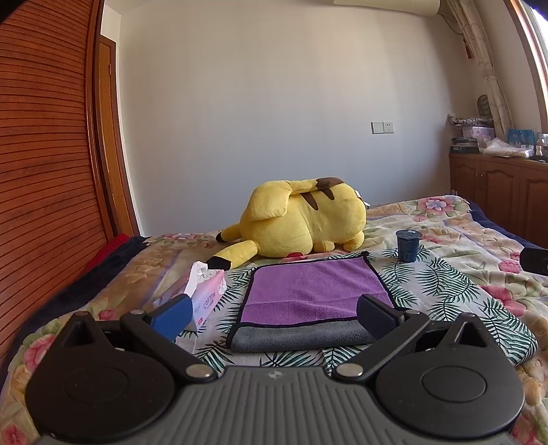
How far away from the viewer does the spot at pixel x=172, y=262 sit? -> About 0.77 m
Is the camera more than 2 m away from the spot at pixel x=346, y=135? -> Nope
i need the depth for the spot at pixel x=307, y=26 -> About 1.37 m
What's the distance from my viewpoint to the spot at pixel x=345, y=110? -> About 1.58 m
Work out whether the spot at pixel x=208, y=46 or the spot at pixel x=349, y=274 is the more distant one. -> The spot at pixel x=208, y=46
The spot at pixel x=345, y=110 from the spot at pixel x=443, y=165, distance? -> About 0.90 m
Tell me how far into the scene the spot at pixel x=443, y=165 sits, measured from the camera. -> About 1.65 m
